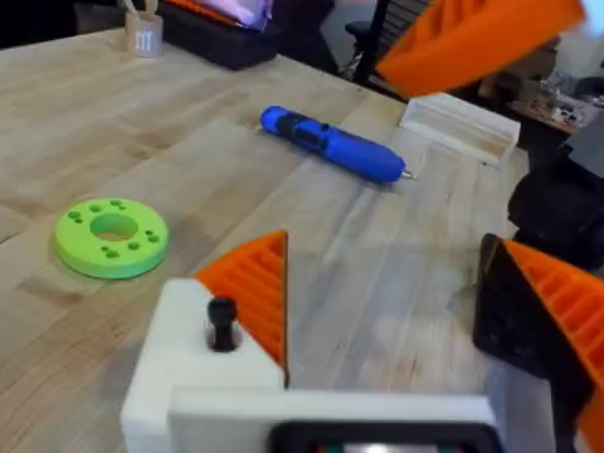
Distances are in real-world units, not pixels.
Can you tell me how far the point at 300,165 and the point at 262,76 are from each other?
0.309 meters

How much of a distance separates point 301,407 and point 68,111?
56.1cm

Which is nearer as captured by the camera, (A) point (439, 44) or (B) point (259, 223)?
(A) point (439, 44)

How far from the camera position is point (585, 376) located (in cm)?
9.4

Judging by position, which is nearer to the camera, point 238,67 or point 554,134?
point 238,67

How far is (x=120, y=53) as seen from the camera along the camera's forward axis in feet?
2.424

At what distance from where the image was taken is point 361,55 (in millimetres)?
1760

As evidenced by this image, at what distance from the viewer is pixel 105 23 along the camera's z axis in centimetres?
203.0

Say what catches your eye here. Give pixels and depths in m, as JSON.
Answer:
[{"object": "white tray", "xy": [461, 126], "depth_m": 0.797}]

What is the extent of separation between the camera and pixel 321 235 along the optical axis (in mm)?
485

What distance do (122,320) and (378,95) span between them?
734mm

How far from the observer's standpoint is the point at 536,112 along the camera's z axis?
1.609 meters

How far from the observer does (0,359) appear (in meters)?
0.282

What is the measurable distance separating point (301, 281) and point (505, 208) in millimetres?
379

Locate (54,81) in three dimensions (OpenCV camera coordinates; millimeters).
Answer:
(-332, -195, 603)

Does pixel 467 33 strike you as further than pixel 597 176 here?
No

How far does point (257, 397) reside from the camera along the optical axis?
4.09 inches

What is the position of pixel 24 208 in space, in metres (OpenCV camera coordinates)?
(-0.246, -0.016, 0.395)
